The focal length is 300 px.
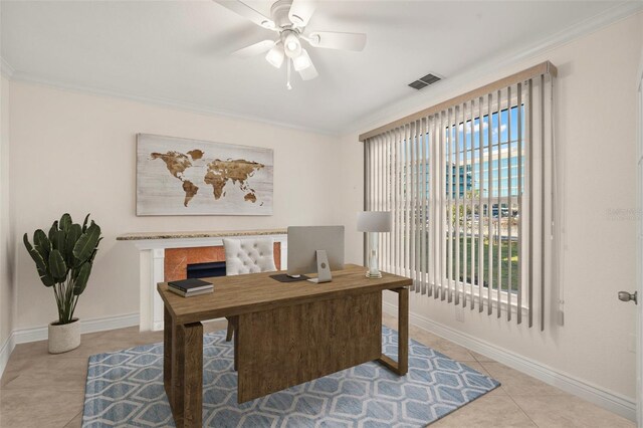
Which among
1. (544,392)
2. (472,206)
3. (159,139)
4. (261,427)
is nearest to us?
(261,427)

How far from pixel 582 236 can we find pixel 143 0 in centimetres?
335

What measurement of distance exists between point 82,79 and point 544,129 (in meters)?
4.23

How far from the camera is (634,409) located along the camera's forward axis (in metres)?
1.90

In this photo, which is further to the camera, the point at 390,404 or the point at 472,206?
the point at 472,206

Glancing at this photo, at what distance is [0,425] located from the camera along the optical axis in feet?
6.05

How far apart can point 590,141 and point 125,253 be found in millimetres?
4425

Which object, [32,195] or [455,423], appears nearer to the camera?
[455,423]

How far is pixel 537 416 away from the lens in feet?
6.38

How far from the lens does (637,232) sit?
5.53 feet

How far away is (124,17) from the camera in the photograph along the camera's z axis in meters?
2.09

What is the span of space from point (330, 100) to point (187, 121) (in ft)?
5.86

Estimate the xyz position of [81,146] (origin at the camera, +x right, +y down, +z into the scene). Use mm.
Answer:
(-2558, -724, 3256)

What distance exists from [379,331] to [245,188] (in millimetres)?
2633

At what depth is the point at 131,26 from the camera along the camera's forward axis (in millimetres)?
2193

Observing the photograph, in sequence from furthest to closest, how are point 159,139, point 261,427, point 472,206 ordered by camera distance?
point 159,139 > point 472,206 > point 261,427

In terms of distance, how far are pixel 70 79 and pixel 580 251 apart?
4.73 meters

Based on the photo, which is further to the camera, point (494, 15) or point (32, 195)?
point (32, 195)

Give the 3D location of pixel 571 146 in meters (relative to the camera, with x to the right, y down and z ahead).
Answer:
(1.82, -0.49, 2.22)

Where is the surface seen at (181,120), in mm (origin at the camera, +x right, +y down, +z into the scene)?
(-1725, -1156, 3754)

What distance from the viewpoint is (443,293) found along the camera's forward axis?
3109 millimetres

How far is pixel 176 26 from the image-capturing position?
219 centimetres

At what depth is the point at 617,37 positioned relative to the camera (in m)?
2.03
